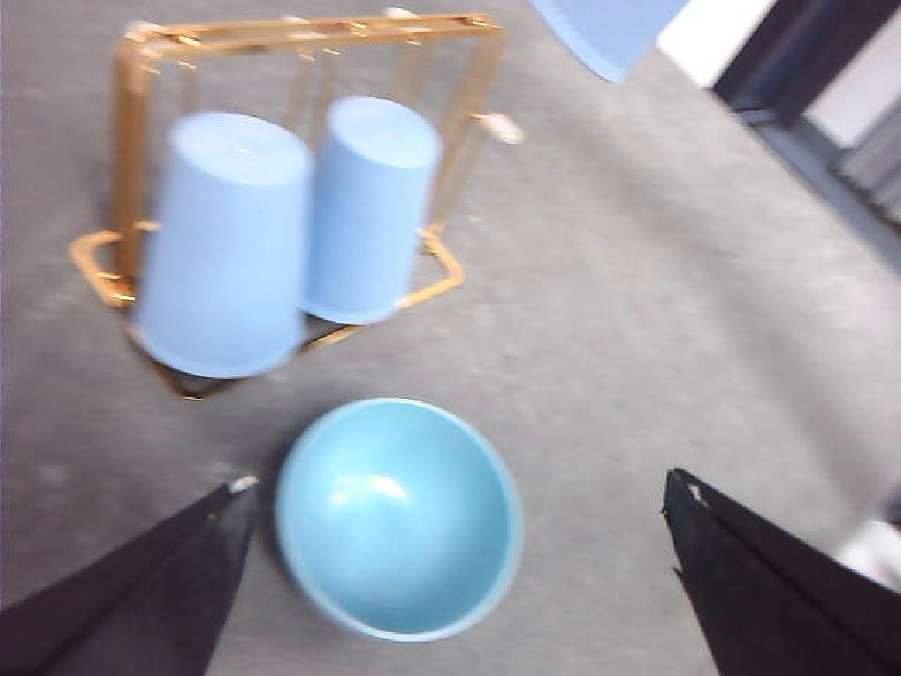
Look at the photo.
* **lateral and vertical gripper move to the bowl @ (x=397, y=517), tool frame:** 0.036 m to the left; 0.145 m down.
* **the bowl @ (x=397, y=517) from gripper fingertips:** 0.243 m.
